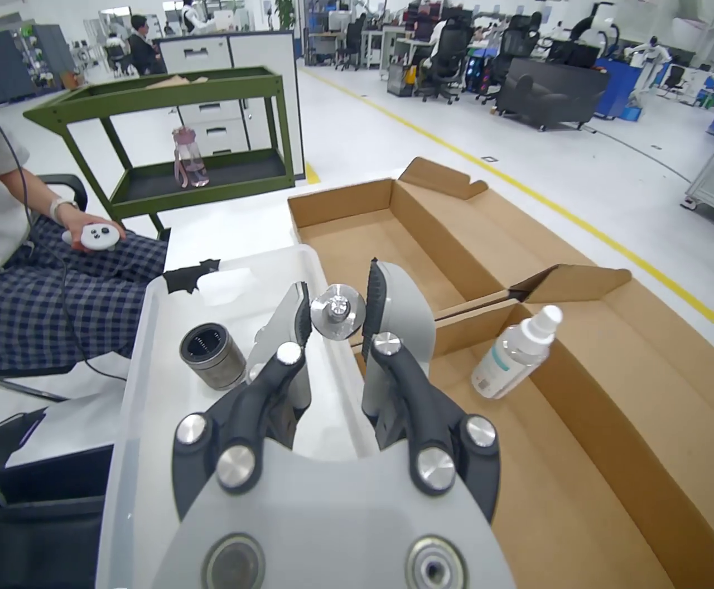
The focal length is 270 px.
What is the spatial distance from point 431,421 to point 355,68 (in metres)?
6.87

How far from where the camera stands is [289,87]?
1.65 meters

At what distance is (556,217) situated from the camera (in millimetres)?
1676

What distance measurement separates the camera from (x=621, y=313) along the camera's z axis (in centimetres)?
36.0

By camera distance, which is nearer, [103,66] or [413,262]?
[413,262]

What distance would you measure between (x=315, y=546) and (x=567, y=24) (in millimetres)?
4863

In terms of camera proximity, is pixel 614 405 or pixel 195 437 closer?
pixel 195 437

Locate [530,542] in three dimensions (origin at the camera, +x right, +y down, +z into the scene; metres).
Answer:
(0.161, 0.227, 0.208)

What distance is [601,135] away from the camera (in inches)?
123.62

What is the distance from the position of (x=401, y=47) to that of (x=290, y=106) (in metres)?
3.67

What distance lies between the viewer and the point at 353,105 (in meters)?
3.60

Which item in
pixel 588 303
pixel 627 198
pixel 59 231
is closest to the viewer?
pixel 588 303

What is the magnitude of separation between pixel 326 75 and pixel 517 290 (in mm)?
6500

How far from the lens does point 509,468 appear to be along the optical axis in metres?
0.25

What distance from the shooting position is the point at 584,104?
2988mm

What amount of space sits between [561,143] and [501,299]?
12.151 ft

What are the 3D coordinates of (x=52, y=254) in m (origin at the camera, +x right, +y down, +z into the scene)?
(-0.626, -0.062, 0.529)

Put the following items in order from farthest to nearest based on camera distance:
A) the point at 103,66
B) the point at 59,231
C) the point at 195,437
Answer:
1. the point at 103,66
2. the point at 59,231
3. the point at 195,437

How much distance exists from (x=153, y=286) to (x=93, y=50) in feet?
24.30

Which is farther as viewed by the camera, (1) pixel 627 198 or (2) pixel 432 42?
(2) pixel 432 42

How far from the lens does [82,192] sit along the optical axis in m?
0.71

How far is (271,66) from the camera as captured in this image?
1.54m

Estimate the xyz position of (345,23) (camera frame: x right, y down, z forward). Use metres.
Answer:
(-0.035, -4.986, 4.832)
